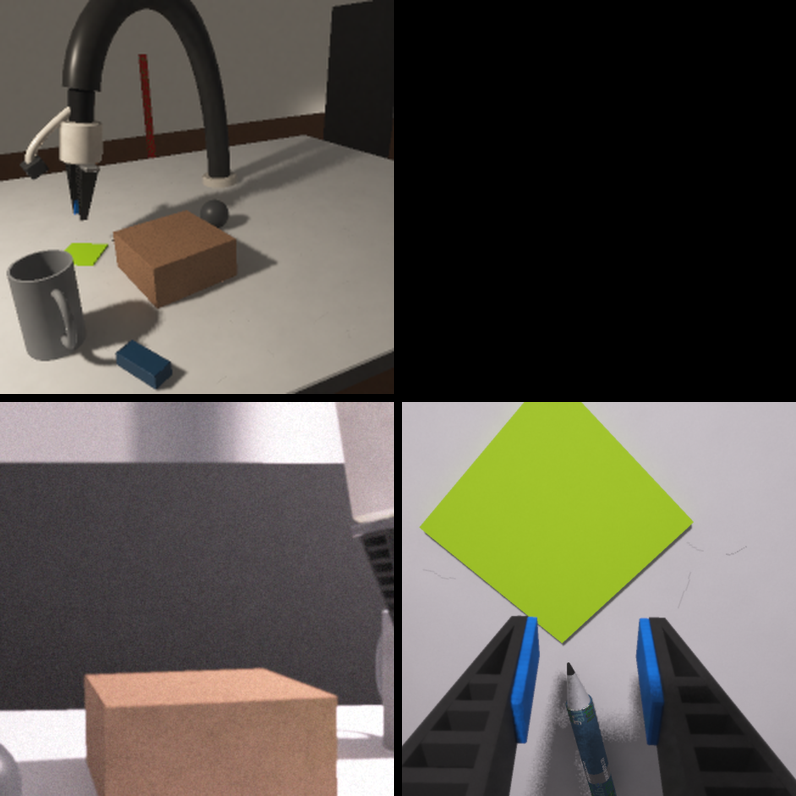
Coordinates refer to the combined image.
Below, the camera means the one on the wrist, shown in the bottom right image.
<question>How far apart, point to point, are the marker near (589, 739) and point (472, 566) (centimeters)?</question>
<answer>About 9.1 cm, straight-line.</answer>
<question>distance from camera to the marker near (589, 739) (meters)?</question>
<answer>About 0.191 m from the camera.</answer>
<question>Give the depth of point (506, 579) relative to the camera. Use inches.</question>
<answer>The depth is 6.5 in.</answer>
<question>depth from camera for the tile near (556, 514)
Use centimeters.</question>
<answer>Estimated at 15.5 cm.</answer>
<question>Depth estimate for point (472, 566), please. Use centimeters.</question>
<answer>The camera is 16.2 cm from point (472, 566).</answer>
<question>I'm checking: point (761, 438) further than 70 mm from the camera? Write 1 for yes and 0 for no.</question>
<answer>1</answer>
